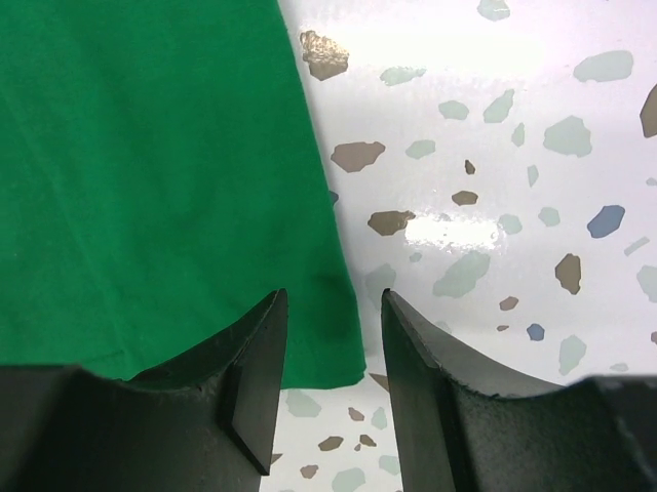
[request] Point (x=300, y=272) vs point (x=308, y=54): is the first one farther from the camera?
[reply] Yes.
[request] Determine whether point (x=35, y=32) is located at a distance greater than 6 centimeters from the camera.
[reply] Yes.
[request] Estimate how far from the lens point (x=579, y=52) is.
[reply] 14.6 centimeters.
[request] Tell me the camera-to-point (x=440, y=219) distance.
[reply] 16.8 centimeters.
